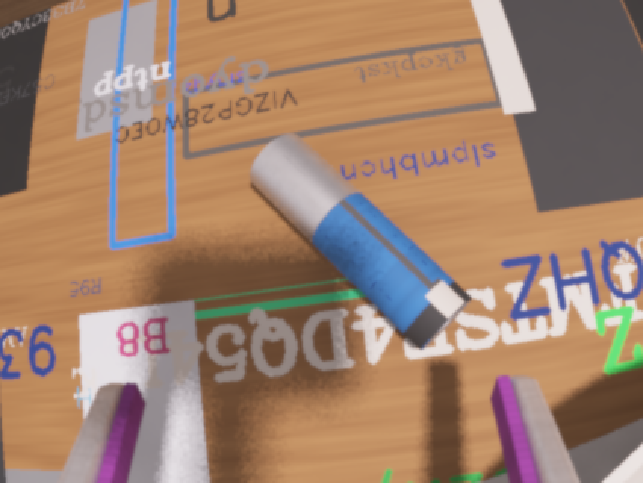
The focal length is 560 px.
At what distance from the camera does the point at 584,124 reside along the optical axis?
0.151 metres

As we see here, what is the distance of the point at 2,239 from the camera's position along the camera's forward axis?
17.5cm

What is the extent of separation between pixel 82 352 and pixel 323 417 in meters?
0.076

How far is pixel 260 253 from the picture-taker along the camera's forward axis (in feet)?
0.515

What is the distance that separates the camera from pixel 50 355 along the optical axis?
0.524ft

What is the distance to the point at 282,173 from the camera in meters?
0.143

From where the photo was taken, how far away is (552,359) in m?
0.136

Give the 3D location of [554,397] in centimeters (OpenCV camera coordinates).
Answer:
(6.1, 4.0, 13.3)

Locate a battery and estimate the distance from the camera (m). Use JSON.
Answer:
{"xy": [359, 239], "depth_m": 0.134}

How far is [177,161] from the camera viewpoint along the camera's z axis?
17.0cm

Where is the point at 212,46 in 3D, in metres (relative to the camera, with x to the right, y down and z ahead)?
(-0.037, -0.066, 0.180)

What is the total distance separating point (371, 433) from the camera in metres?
0.139
